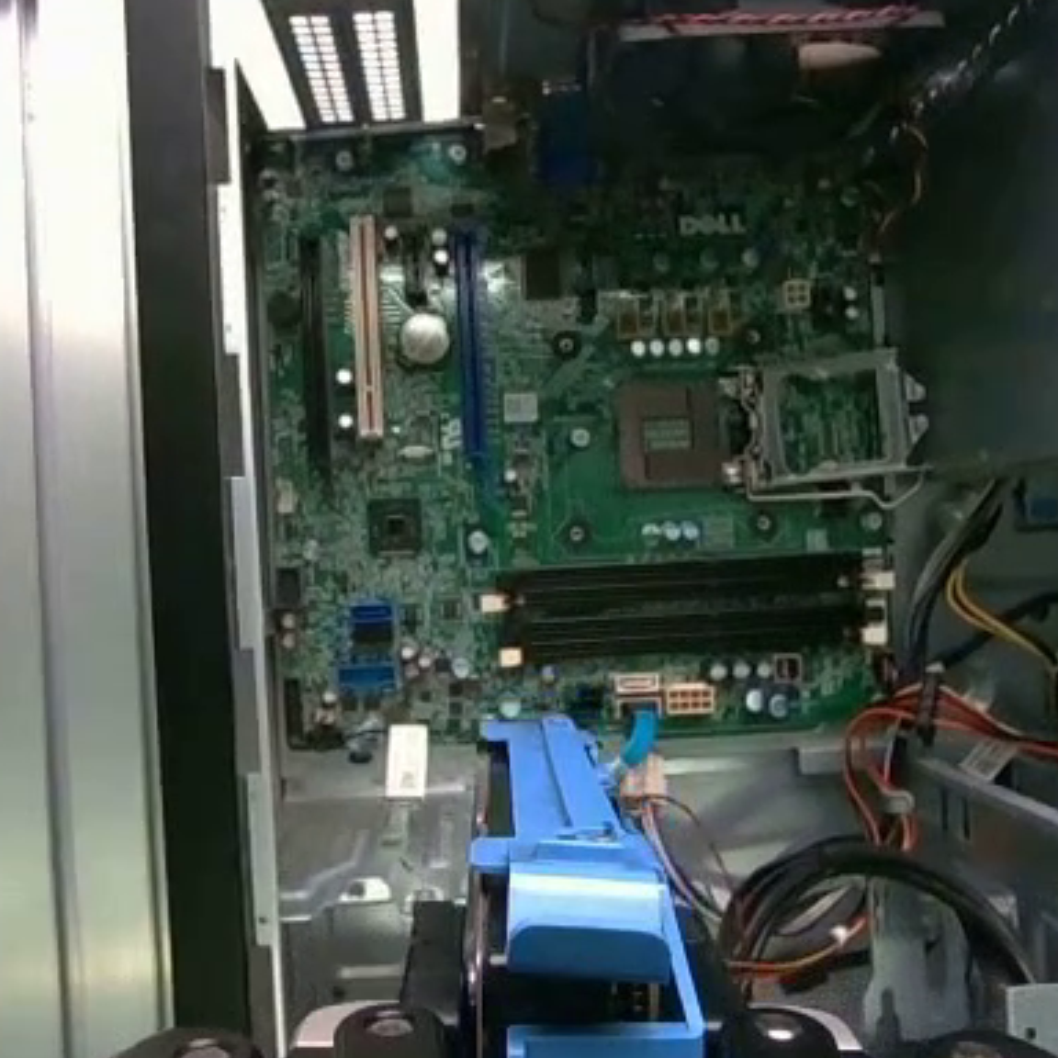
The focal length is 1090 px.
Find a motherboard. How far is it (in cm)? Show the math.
Pixel: (593, 425)
Edges: (580, 185), (601, 730)
Size in pixels = sqrt((601 - 580)^2 + (730 - 185)^2) = 545 px
Real size ≈ 21.6 cm
Depth = focal length * real size / size in pixels = 1090 * 21.6 / 545 = 43.2 cm
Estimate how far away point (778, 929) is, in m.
0.41
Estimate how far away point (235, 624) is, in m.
0.28
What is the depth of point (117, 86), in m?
0.45
